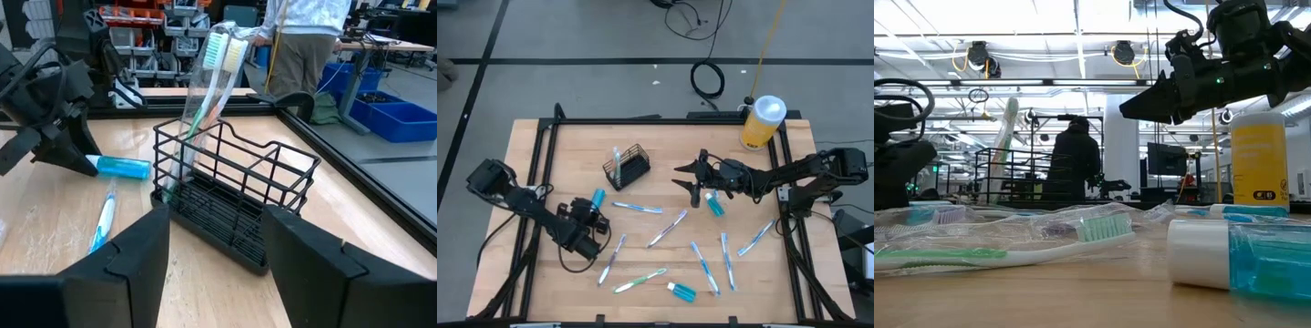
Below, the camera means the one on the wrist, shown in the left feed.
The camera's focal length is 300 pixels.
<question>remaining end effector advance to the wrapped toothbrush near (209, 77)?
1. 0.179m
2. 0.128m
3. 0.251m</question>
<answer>1</answer>
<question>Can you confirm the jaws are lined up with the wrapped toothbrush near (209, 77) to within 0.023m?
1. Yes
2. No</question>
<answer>2</answer>
